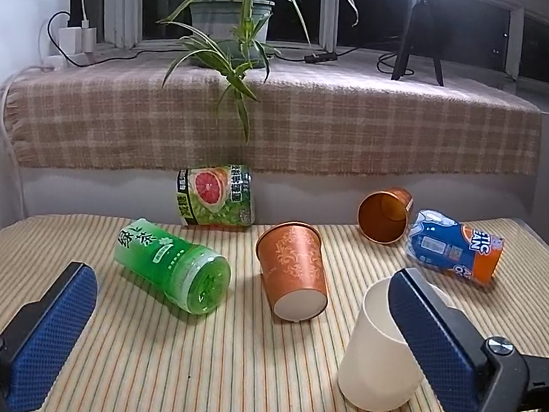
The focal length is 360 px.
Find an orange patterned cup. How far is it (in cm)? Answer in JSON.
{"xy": [293, 271], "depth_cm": 30.9}
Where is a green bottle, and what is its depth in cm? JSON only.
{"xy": [175, 265], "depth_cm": 30.8}
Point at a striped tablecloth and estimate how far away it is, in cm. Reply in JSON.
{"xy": [215, 403], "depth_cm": 23.1}
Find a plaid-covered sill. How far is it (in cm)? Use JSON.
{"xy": [267, 127], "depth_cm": 47.6}
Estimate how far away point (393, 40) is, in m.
1.162
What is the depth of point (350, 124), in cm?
47.1
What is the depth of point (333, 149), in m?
0.485
